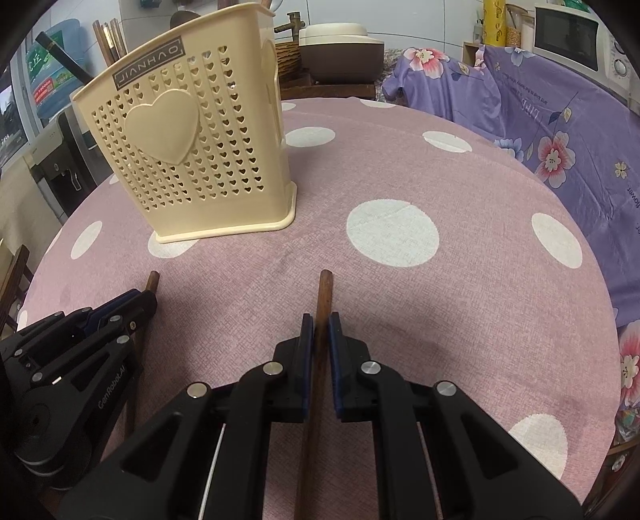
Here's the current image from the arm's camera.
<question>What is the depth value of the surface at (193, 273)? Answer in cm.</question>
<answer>roughly 16.2 cm</answer>
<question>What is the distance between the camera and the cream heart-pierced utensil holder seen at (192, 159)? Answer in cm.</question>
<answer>roughly 13.2 cm</answer>
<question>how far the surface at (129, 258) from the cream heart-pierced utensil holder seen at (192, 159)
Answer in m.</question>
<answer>roughly 0.129 m</answer>
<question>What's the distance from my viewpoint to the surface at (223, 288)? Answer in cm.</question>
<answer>roughly 15.2 cm</answer>
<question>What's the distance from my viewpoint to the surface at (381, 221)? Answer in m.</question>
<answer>roughly 0.178 m</answer>
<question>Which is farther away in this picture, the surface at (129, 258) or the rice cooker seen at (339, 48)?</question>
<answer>the rice cooker seen at (339, 48)</answer>
